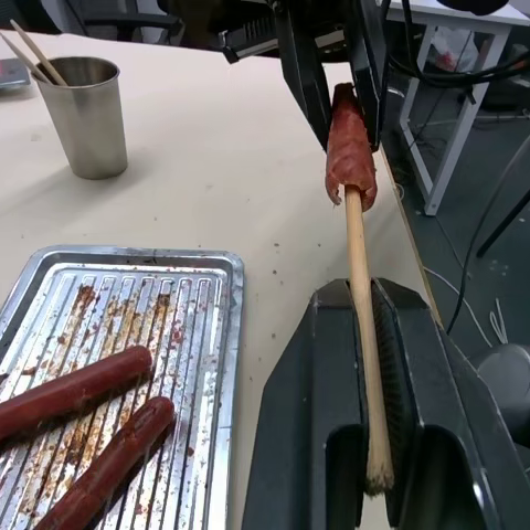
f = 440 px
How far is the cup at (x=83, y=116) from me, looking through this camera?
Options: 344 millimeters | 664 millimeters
344 millimeters
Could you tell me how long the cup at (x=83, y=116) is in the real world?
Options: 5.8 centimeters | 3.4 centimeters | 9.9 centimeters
9.9 centimeters
